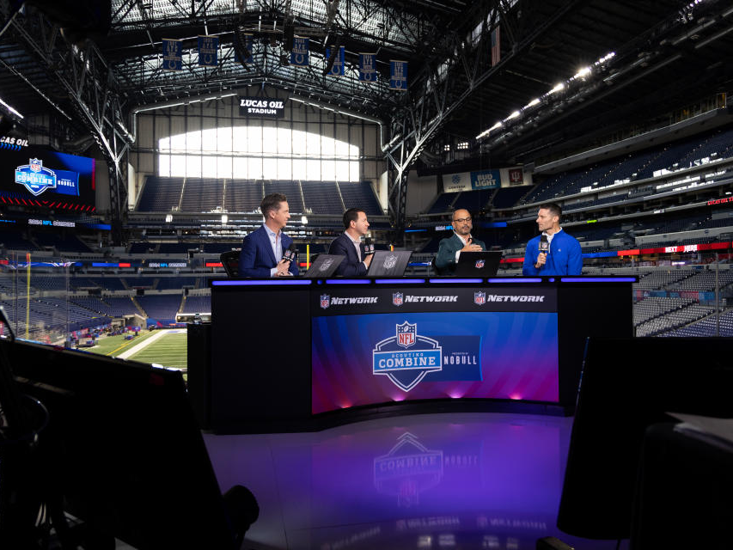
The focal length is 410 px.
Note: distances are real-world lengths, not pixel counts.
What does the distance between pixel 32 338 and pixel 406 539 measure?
646 cm

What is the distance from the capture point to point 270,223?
4.42 metres

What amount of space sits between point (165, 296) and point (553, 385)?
2671 cm

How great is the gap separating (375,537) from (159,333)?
1929 centimetres

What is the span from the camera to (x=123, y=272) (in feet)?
89.6

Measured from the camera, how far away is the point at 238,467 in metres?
2.94

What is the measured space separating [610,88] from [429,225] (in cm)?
1393

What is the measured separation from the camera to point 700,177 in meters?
19.4

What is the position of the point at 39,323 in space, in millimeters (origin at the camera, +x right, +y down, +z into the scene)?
(-5044, 747, 6175)

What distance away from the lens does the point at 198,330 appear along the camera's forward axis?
3743mm

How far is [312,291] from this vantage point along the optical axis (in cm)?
378

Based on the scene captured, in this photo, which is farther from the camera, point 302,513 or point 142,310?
point 142,310

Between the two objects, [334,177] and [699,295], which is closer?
[699,295]

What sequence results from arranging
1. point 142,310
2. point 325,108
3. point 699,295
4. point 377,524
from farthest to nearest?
point 325,108 > point 142,310 > point 699,295 > point 377,524

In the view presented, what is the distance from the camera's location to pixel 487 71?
14647 millimetres

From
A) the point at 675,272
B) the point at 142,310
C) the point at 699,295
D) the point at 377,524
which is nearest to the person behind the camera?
the point at 377,524

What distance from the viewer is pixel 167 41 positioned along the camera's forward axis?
562 inches

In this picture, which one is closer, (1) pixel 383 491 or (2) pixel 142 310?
(1) pixel 383 491

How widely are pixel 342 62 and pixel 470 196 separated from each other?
1876 cm

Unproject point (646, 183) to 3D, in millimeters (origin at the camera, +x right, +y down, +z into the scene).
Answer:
(14739, -4828, 22099)

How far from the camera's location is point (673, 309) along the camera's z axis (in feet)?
42.1

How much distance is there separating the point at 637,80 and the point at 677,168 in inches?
240

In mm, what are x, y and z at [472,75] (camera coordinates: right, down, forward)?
(4225, -8028, 16631)
